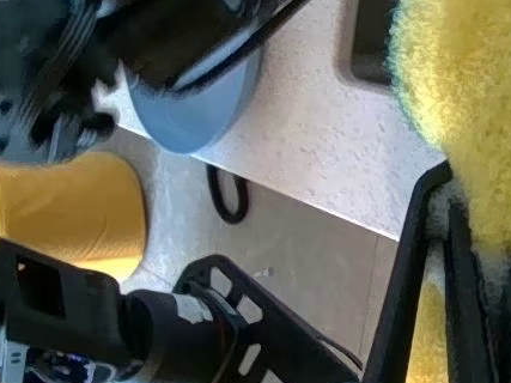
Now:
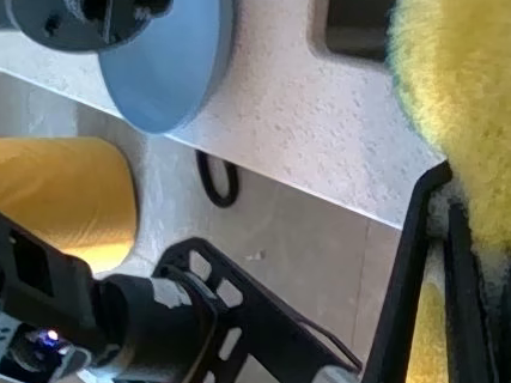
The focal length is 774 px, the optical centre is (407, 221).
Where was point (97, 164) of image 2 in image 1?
[107, 178]
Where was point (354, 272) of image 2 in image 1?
[362, 289]
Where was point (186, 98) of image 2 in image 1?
[213, 122]
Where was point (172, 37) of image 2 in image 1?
hidden
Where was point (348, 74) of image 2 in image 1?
[374, 100]
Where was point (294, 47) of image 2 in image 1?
[321, 72]
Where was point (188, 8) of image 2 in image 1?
hidden
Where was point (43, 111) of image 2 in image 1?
hidden
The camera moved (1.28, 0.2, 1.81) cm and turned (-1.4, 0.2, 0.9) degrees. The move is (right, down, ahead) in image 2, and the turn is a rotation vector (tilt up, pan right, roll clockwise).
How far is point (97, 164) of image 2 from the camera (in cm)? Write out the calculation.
In image 1: (107, 178)
Lens distortion: small
With the camera's turn undone = (107, 178) rotated by (1.4, -0.2, -0.9) degrees = (103, 164)
Parallax in x = 103 - 97 = 6 px, too small to triangulate
Depth by eye ~ 241.6 cm
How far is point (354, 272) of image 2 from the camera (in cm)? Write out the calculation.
In image 1: (362, 289)
Lens distortion: small
With the camera's turn undone = (362, 289) rotated by (1.4, -0.2, -0.9) degrees = (360, 271)
Parallax in x = 360 - 354 = 6 px, too small to triangulate
Depth by eye ~ 183.6 cm
